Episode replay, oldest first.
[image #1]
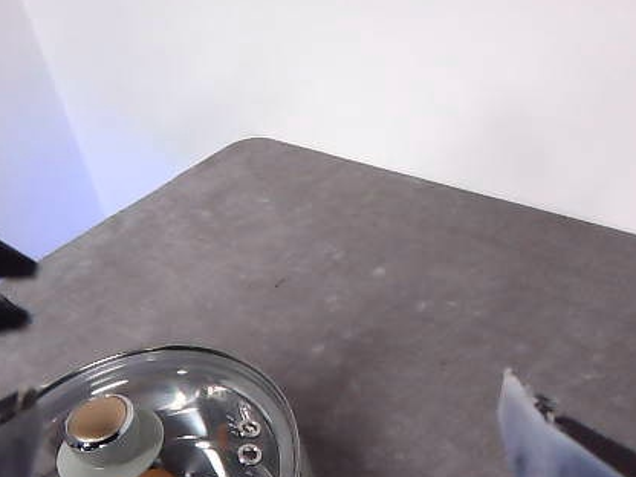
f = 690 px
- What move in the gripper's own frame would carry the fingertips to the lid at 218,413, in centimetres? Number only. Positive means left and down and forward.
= (4.4, 22.4, 34.6)
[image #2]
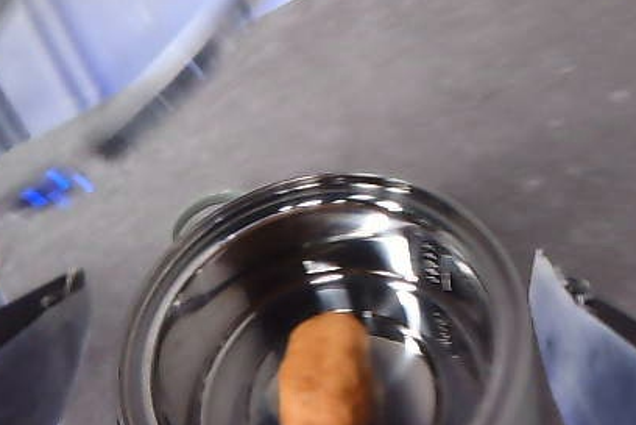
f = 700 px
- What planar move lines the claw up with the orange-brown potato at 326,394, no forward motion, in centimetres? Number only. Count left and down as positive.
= (-0.7, 20.3)
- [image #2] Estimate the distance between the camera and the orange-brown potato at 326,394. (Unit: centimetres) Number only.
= 40.4
